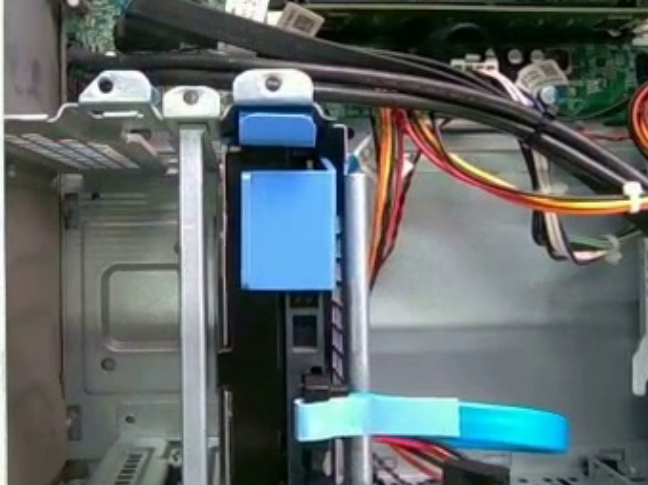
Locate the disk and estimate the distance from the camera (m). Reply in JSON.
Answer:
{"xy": [287, 312], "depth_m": 0.168}

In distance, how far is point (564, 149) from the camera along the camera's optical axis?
25.0 cm

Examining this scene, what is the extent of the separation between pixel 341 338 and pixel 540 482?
0.611ft

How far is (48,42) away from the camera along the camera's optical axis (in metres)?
0.275

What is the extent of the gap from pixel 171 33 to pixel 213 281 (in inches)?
4.27

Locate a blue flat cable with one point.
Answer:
[436,424]

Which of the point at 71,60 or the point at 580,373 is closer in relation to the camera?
the point at 71,60

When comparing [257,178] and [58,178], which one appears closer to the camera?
[257,178]

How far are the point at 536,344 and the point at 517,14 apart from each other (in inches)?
5.52

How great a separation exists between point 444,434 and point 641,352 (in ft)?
0.483

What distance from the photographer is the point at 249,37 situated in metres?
0.231

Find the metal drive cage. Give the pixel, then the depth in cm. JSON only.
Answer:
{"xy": [130, 312], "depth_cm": 31.0}

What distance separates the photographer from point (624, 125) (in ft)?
1.063

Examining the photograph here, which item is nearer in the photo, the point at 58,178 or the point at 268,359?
the point at 268,359

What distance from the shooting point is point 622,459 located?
33.5cm

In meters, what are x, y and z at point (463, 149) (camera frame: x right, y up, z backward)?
(0.059, 0.040, -0.326)

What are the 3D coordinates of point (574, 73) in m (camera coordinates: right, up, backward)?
(0.104, 0.070, -0.318)

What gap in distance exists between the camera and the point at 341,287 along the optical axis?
0.580 ft

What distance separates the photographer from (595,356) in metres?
0.335

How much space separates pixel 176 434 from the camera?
0.312 metres
